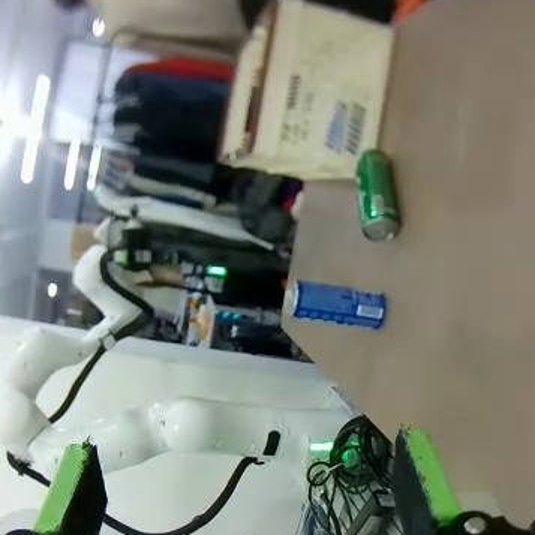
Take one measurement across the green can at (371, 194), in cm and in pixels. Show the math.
Physical size ≈ 5.2 cm
Endpoints: (358, 197), (396, 191)
Size in pixels = √((396 − 358)² + (197 − 191)²) = 38 px
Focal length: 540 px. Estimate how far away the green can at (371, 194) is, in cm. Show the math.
Depth = focal length × physical size / size in pixels = 540 × 5.2 / 38 = 73.9 cm
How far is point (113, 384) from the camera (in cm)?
181.2
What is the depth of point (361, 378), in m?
0.744
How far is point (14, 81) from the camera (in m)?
3.553
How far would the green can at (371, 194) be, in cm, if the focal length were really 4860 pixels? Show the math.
Depth = focal length × physical size / size in pixels = 4860 × 5.2 / 38 = 665.1 cm
